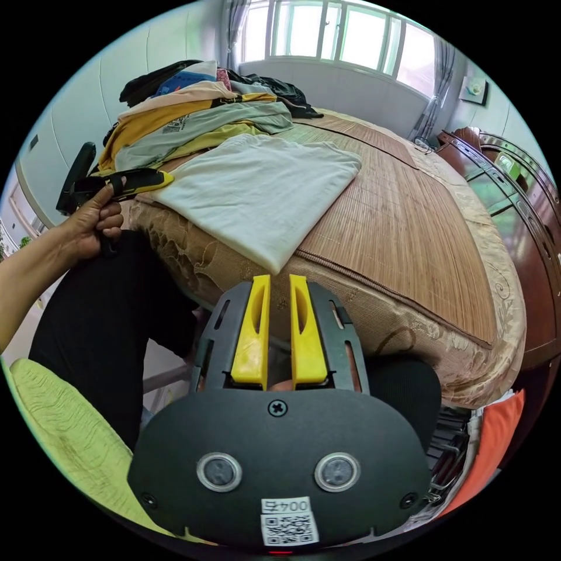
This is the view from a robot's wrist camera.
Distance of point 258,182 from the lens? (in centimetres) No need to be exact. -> 22 centimetres
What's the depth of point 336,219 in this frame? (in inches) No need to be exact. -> 8 inches
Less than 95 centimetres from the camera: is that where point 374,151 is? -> Yes
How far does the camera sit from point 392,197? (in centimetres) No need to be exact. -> 27 centimetres
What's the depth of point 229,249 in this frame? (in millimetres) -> 190 millimetres
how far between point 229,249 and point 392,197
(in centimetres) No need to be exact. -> 34 centimetres
